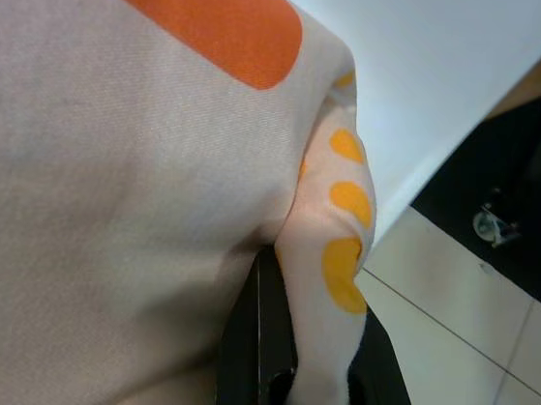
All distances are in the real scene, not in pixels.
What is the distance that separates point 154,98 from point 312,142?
0.150 ft

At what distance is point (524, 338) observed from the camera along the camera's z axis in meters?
0.94

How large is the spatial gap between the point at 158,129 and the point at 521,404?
1139 millimetres

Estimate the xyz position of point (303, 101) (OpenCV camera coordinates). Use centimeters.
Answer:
(0.7, -2.2, 8.5)

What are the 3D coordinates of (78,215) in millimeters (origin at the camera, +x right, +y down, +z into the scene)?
(-30, 2, 60)

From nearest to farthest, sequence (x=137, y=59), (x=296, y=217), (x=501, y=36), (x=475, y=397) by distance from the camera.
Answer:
(x=137, y=59), (x=296, y=217), (x=501, y=36), (x=475, y=397)

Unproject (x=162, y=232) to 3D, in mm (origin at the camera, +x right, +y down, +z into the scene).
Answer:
(-20, 5, 70)

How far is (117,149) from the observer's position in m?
0.06

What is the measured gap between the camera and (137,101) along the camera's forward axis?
0.06 m

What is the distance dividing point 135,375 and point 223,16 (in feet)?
0.23

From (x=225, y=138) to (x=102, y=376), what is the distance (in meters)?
0.05

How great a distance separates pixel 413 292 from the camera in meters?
0.89

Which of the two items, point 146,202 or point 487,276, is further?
point 487,276

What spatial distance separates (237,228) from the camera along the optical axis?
0.08 meters

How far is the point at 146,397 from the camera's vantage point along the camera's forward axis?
3.11 inches

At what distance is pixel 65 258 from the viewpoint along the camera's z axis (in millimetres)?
62

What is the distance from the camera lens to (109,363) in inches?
2.83

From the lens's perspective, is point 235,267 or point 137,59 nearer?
point 137,59

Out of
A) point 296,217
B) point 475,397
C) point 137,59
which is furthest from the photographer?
point 475,397

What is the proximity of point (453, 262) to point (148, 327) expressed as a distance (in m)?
0.97

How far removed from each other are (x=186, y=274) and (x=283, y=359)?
2.7 cm

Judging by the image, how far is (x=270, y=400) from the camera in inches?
2.40
